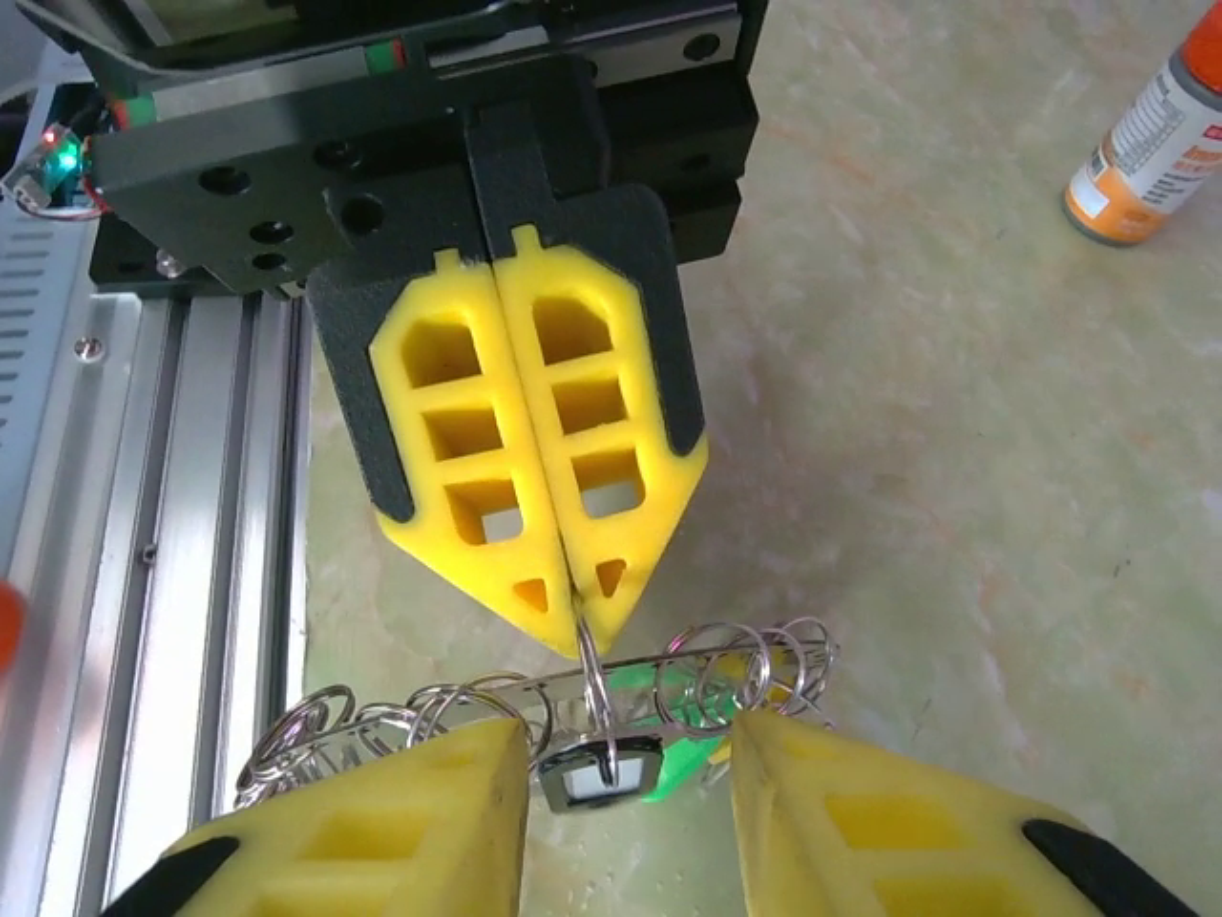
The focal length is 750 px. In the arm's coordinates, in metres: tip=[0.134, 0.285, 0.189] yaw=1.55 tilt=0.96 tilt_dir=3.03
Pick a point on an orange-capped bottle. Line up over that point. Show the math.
Orange-capped bottle: at (1159, 153)
Where the gripper would land: (566, 837)
Gap right in the picture ≈ 0.281 m
Gap up in the picture ≈ 0.291 m
Picture right, in the arm's axes = (cos(yaw), sin(yaw)) = (cos(1.55), sin(1.55)) = (0.021, 1.000)
Picture up, in the arm's axes = (-sin(yaw), cos(yaw)) = (-1.000, 0.021)
Move = gap right × picture right + gap up × picture up = 0.281 × (0.021, 1.000) + 0.291 × (-1.000, 0.021) = (-0.285, 0.287) m
Target = tip + move = (0.134, 0.285) + (-0.285, 0.287) = (-0.151, 0.572) m
Length of the move = √((-0.285)² + 0.287²) = 0.404 m
Lined up before the move (within 0.02 m)? 0.404 ≥ 0.02, so no
